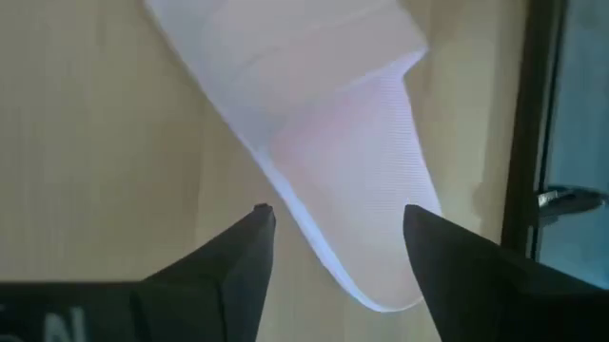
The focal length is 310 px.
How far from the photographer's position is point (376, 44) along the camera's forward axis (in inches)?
7.35

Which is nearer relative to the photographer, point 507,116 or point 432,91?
point 432,91

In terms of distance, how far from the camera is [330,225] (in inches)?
7.27

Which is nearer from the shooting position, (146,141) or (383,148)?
(146,141)

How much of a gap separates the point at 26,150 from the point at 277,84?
0.114m

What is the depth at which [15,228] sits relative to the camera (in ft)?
0.417

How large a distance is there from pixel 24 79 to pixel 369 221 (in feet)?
0.604

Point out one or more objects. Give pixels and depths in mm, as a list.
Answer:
- pale slide [332,142]: 180 mm

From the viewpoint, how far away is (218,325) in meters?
0.062

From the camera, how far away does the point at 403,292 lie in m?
0.205

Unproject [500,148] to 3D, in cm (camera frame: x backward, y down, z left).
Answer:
(-25.5, -1.9, -16.7)

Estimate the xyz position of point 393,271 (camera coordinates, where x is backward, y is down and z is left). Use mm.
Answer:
(-202, 66, -61)

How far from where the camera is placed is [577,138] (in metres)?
0.261

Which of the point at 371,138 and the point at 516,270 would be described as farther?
the point at 371,138

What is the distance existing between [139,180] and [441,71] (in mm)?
206

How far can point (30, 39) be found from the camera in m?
0.124

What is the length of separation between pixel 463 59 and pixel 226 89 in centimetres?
17.9

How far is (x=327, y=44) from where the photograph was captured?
173mm
